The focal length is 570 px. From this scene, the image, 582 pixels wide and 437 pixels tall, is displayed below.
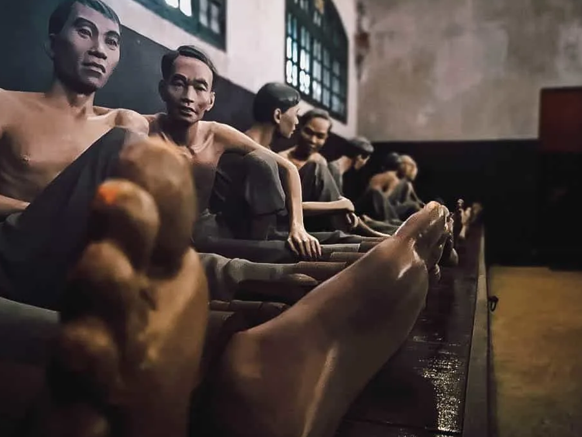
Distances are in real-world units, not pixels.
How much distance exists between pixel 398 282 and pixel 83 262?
48cm

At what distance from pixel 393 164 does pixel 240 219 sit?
2.97 metres

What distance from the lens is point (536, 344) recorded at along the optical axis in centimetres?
305

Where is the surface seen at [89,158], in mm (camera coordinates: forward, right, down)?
(872, -308, -91)

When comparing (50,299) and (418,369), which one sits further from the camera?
(418,369)

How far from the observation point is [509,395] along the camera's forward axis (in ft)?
7.46

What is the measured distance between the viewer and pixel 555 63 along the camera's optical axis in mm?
6038

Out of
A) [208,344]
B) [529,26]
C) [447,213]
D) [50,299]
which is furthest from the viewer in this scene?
[529,26]

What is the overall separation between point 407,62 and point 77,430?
21.1 ft

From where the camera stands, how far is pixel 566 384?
2406 millimetres

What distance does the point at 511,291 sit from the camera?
4674 millimetres

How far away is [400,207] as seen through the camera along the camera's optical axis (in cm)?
403

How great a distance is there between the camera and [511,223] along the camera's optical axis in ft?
20.1

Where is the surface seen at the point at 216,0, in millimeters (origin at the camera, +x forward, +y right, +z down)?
(2287, -297, -860)

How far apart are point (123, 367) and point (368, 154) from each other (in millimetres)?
3433

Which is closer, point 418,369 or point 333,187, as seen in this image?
point 418,369

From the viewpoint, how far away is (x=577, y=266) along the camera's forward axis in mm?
5974

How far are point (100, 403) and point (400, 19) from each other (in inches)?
257

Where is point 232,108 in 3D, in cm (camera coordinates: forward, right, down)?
(232, -24, -44)

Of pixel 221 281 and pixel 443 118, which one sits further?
pixel 443 118

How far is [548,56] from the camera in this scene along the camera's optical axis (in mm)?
6051

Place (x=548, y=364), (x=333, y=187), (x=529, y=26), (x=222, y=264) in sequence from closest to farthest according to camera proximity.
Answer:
1. (x=222, y=264)
2. (x=333, y=187)
3. (x=548, y=364)
4. (x=529, y=26)

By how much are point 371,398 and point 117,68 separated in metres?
0.89
